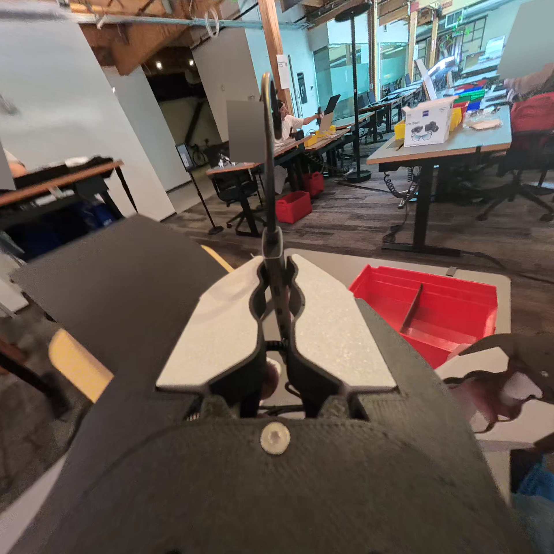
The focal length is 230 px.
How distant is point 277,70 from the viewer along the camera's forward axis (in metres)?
3.766

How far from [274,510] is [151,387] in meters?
0.042

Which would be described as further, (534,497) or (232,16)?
(232,16)

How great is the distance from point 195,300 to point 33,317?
349.5cm

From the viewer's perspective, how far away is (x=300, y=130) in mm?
2809

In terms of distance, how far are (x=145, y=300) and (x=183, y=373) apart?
0.445 meters

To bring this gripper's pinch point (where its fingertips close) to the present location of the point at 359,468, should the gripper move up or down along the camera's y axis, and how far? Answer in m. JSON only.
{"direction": "down", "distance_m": 0.047}

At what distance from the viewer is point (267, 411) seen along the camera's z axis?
1.656 feet

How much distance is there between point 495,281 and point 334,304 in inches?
31.35

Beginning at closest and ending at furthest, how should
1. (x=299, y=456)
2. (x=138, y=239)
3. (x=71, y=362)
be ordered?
(x=299, y=456) < (x=71, y=362) < (x=138, y=239)

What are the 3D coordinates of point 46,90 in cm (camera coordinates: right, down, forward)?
(-311.1, -251.3, 313.1)

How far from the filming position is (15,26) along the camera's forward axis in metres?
2.847

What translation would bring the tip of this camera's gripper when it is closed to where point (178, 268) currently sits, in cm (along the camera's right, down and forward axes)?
(-21.4, -0.8, 36.3)

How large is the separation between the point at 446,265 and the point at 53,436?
9.158ft

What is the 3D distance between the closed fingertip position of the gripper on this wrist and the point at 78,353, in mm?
414

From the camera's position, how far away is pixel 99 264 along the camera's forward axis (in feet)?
1.572

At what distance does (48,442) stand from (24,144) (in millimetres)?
3753

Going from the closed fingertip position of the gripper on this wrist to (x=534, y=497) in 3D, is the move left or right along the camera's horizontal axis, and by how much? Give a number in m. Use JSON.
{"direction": "right", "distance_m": 0.421}

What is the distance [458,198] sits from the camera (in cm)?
240.9

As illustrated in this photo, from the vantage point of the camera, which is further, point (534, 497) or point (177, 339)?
point (534, 497)

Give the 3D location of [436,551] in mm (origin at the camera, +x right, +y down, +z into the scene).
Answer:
(25, 43, 36)

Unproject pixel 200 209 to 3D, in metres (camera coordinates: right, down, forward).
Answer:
(-1.560, -1.382, 4.768)

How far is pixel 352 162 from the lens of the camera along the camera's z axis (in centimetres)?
444.5

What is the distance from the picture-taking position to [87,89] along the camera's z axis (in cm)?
345.1

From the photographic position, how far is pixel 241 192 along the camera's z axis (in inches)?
103.94

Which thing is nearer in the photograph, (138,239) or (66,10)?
(138,239)

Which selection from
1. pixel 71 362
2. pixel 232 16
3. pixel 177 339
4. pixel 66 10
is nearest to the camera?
pixel 177 339
